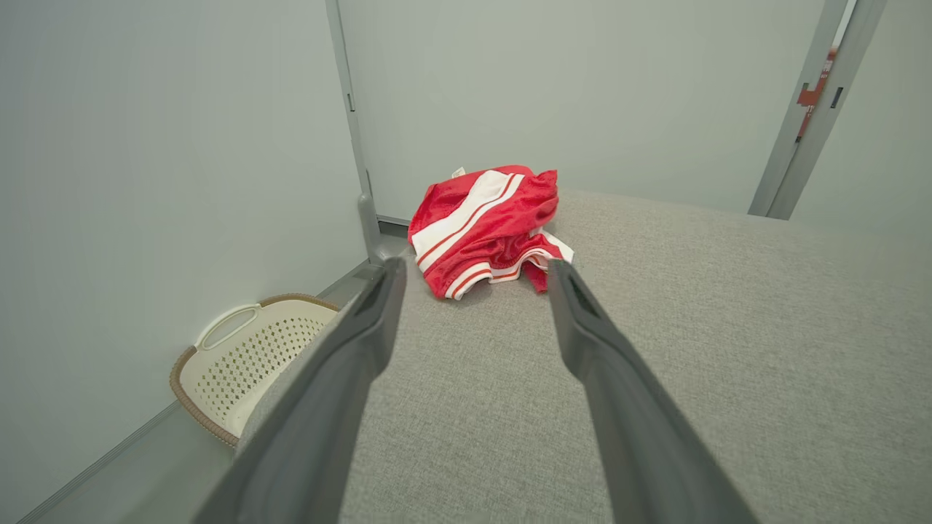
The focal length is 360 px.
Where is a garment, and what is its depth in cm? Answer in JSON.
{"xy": [488, 229], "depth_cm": 33.8}
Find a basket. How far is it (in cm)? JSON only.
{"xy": [245, 356], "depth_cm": 63.2}
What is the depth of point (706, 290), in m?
0.311
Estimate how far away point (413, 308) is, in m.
0.319
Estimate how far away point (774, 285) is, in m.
0.313
